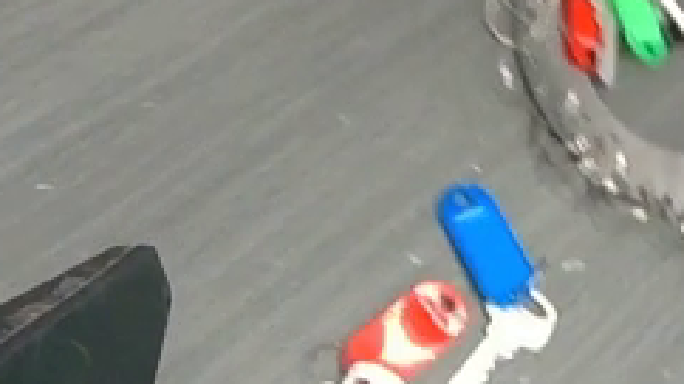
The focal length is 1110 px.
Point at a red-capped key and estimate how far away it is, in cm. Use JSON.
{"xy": [422, 326], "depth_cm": 37.1}
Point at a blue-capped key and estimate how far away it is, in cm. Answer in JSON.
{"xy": [496, 264], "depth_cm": 39.0}
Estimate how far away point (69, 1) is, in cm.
37.2
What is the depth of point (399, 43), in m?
0.418
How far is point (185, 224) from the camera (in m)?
0.357
